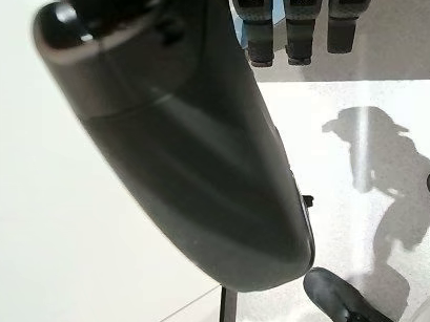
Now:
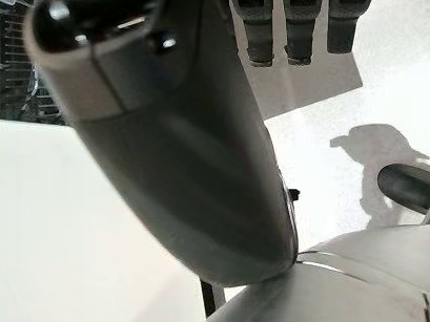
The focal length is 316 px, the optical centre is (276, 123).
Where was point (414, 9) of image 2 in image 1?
out of view
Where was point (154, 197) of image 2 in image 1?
on the gripper
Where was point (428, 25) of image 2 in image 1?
out of view
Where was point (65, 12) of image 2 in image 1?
on the gripper
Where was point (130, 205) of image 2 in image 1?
on the gripper
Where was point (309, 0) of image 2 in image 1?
on the gripper
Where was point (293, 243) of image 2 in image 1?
on the gripper
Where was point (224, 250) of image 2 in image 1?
on the gripper
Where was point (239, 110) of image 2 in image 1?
on the gripper
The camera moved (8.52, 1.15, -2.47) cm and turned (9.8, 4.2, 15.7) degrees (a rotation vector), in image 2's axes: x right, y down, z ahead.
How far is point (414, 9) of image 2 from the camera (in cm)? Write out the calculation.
Match in image 1: out of view, so can't triangulate
Depth by eye ≈ 66.4 cm
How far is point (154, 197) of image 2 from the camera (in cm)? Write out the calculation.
Match in image 1: it moves with the camera, so can't triangulate
Depth by eye ≈ 6.0 cm
